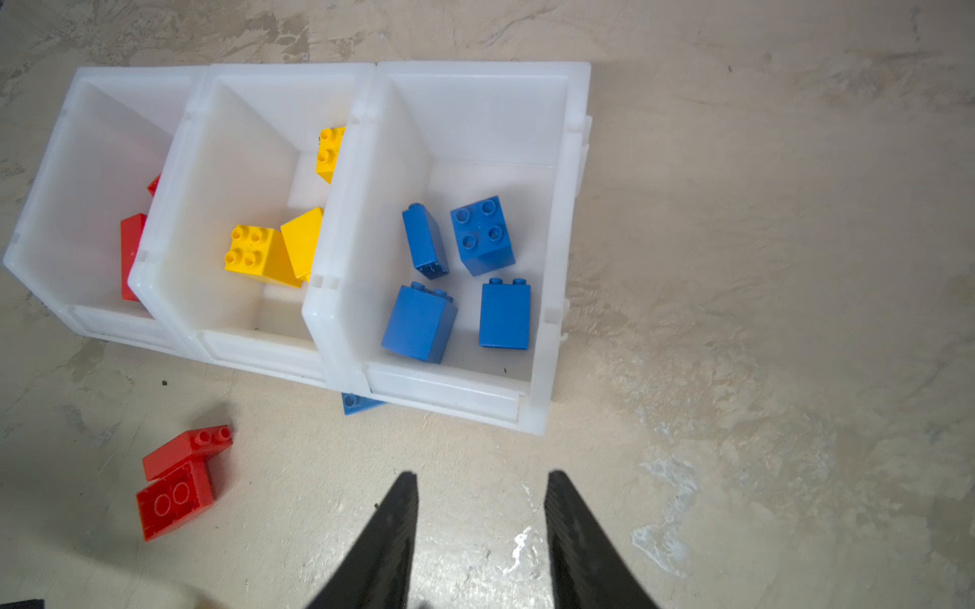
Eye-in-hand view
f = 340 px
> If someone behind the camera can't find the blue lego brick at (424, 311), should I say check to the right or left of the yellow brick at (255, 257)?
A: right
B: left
A
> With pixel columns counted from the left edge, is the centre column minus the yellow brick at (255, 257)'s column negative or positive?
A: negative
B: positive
B
